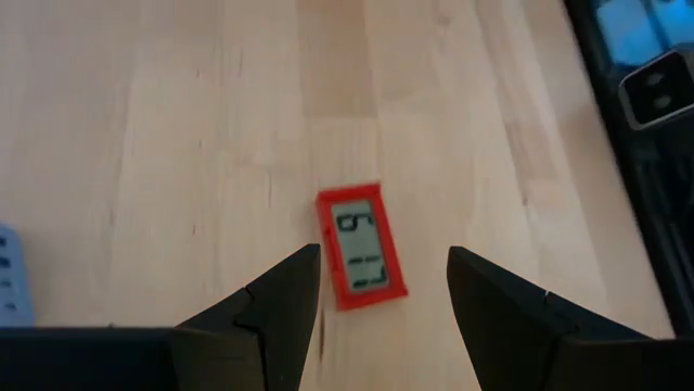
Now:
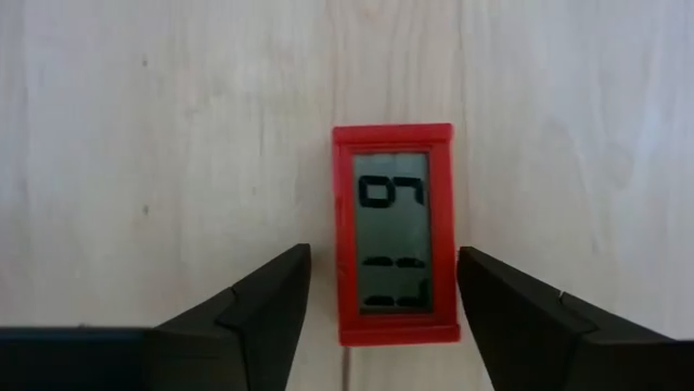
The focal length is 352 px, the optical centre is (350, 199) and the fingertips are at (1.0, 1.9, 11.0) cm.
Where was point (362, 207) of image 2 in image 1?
[340, 232]
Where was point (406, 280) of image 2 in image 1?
[373, 269]
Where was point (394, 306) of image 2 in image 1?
[368, 284]
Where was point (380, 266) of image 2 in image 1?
[357, 263]
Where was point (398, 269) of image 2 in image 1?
[367, 263]
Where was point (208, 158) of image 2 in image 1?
[238, 200]
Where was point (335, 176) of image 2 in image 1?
[323, 217]
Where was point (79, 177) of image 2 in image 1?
[152, 207]
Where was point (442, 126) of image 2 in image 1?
[375, 185]
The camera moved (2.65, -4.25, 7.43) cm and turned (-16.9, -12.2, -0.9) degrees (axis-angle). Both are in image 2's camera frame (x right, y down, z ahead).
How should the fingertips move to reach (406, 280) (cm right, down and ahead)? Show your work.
Same point in image 1: (373, 269)
Lens distortion: small
With the camera's turn undone = (373, 269) rotated by (16.9, 12.2, 0.9) degrees = (450, 165)
Disparity in y = 165 - 280 = -115 px
Pixels from centre = 165 - 199 = -34 px
Depth = (focal length * move down - pixels from centre * move ahead) / disparity = (352 * (-4.25) - (-34) * 7.43) / (-115) = (-1496 - (-252.62)) / (-115) = -1243.38 / (-115) = 10.8 cm
Right of the camera = (x - centre x) * depth / focal length = (406 - 350) * 10.8 / 352 = 1.7 cm
Down from the camera = (y - centre y) * depth / focal length = (280 - 199) * 10.8 / 352 = 2.5 cm
Offset = (right, down, depth) - fingertips = (1.7, 2.5, 10.8) - (1.0, 1.9, 11.0) = (0.7, 0.6, -0.2) cm
Between the fingers? yes
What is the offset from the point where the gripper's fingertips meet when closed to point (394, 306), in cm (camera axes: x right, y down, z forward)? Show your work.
Same point in image 1: (368, 284)
Lens distortion: small
With the camera's turn undone = (368, 284) rotated by (16.9, 12.2, 0.9) degrees = (444, 180)
Disparity in y = 180 - 306 = -126 px
Pixels from centre = 180 - 199 = -19 px
Depth = (focal length * move down - pixels from centre * move ahead) / disparity = (352 * (-4.25) - (-19) * 7.43) / (-126) = (-1496 - (-141.17)) / (-126) = -1354.83 / (-126) = 10.8 cm
Right of the camera = (x - centre x) * depth / focal length = (394 - 350) * 10.8 / 352 = 1.4 cm
Down from the camera = (y - centre y) * depth / focal length = (306 - 199) * 10.8 / 352 = 3.3 cm
Offset = (right, down, depth) - fingertips = (1.4, 3.3, 10.8) - (1.0, 1.9, 11.0) = (0.4, 1.4, -0.2) cm
Between the fingers? maybe
